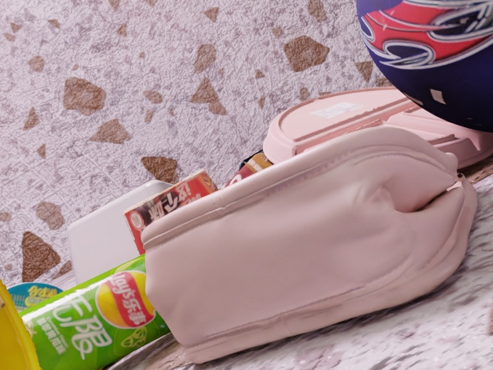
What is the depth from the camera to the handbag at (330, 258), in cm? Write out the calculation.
Edges: (157, 309), (468, 180)
Physical span across the line of sight ≈ 22.9 cm
Span in pixels = √((468 - 157)² + (309 - 180)²) = 337 px
Focal length ≈ 670 px
Depth = focal length · physical span / span in pixels = 670 · 22.9 / 337 = 45.5 cm
